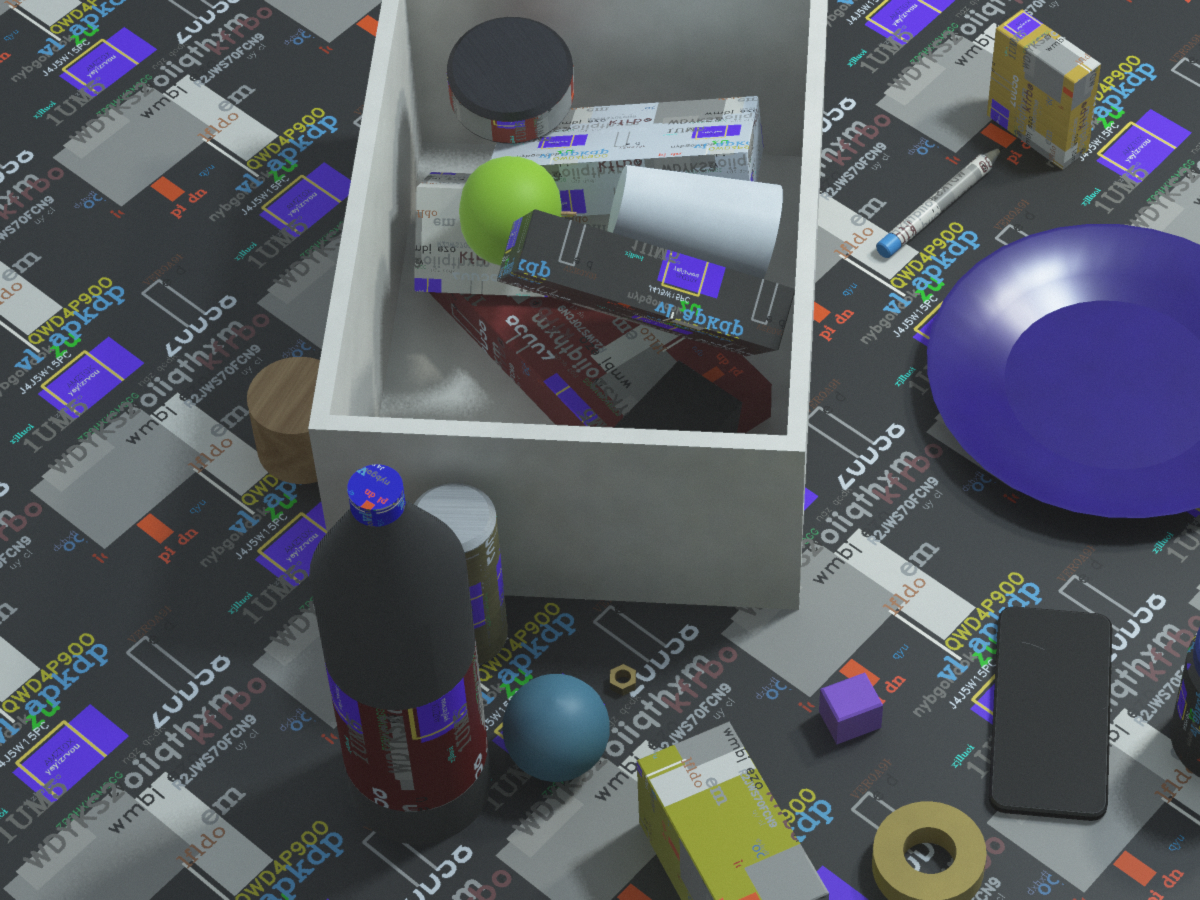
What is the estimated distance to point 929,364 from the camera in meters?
2.030

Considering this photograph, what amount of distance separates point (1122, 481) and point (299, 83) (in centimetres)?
68.3

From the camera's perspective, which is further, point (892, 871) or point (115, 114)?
point (115, 114)

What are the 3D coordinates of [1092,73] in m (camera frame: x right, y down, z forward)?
(0.342, -0.261, 2.100)

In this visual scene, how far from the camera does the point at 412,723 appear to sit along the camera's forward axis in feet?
5.702

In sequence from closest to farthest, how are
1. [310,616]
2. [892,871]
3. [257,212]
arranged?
[892,871] < [310,616] < [257,212]

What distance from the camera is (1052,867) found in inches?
71.90

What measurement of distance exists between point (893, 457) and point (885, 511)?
0.045 m

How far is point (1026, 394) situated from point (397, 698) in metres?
0.545

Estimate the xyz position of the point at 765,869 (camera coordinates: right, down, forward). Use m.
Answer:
(0.095, 0.242, 1.746)

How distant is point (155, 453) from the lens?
203.5 cm

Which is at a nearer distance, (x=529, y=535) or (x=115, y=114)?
(x=529, y=535)

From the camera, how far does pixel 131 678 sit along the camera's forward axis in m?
1.928

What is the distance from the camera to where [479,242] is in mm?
1963

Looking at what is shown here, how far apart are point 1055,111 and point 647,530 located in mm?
474

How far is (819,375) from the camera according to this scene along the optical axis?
2057 millimetres

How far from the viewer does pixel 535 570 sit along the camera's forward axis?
1.932 m
